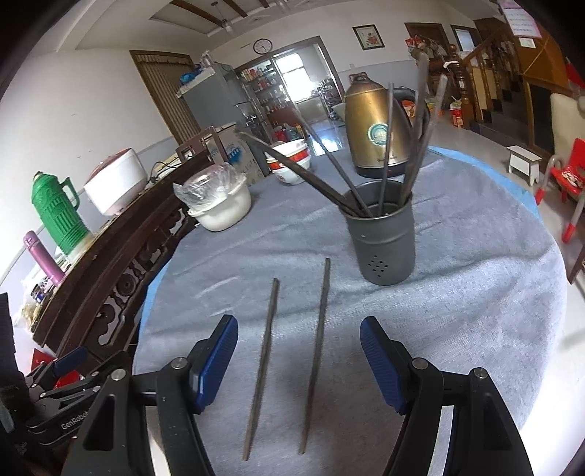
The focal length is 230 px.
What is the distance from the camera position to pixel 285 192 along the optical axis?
59.1cm

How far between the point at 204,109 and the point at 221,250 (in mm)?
2836

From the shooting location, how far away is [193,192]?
0.489 m

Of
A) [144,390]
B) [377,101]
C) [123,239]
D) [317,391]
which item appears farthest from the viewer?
[123,239]

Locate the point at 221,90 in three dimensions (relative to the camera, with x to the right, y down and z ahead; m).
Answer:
(-0.932, -2.104, 2.126)

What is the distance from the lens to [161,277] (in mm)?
517

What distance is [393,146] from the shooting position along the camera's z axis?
15.44 inches

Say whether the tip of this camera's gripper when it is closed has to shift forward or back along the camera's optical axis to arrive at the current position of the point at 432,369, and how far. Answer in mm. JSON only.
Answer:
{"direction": "back", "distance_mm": 60}

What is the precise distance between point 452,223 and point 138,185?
827 millimetres

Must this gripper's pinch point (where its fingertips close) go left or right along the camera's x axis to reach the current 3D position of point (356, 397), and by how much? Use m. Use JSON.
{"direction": "right", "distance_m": 0.054}

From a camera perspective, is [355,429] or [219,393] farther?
[219,393]

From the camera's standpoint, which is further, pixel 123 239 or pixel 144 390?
pixel 123 239

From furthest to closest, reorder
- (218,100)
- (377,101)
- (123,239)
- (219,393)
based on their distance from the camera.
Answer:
(218,100)
(123,239)
(377,101)
(219,393)

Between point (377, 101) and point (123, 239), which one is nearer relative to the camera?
point (377, 101)

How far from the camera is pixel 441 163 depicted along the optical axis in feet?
1.303

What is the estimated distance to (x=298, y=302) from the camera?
0.948ft

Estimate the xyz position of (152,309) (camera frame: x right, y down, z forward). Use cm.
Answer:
(-32.2, 11.4, 42.1)

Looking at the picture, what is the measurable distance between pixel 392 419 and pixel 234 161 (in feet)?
7.310

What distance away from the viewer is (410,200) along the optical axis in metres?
0.192

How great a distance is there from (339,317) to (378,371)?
158mm

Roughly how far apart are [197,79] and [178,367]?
10.653ft

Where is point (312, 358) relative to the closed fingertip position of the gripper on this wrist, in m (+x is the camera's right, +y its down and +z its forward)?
(0.016, 0.069, 0.091)

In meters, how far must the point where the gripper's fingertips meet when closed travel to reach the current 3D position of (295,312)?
0.151

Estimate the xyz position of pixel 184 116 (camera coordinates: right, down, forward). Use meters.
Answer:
(-1.445, -1.827, 2.225)

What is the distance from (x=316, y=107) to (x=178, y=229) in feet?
15.045

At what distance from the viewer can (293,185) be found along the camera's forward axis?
603 mm

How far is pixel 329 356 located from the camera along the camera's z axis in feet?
0.706
